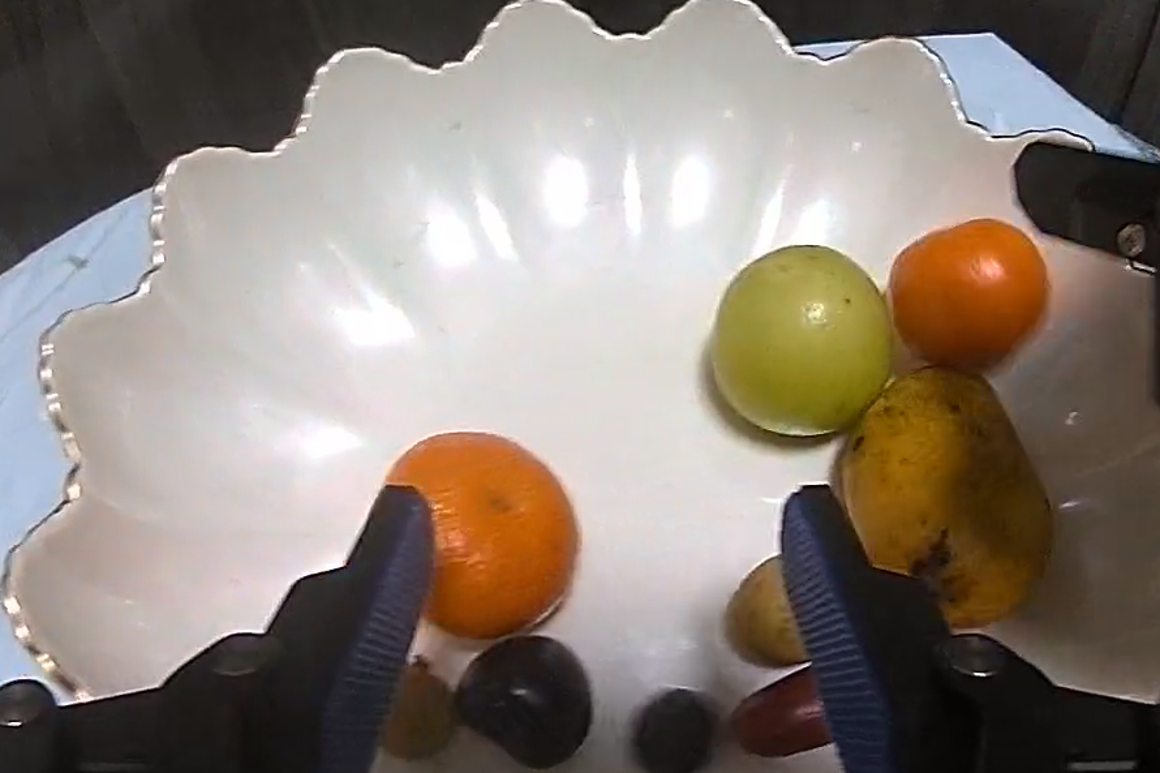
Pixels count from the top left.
Could a parallel gripper set to 31 mm close around the green fruit at (799, 339)? Write 1 for yes and 0 for no.
0
Report the point-to-point distance between the mango at (949, 509) and the green fruit at (799, 339). No need to be exact.
Approx. 54 mm
Of the mango at (949, 509) and the green fruit at (799, 339), which sits deeper in the scene?
The green fruit
Tell me the distance between the small dark fruit at (675, 733) and the scalloped white bowl at (382, 248). No need to be exact.
Approx. 157 mm
Estimate how far from the lens the small dark fruit at (675, 733) is. No need to be exact.
Approx. 154 mm
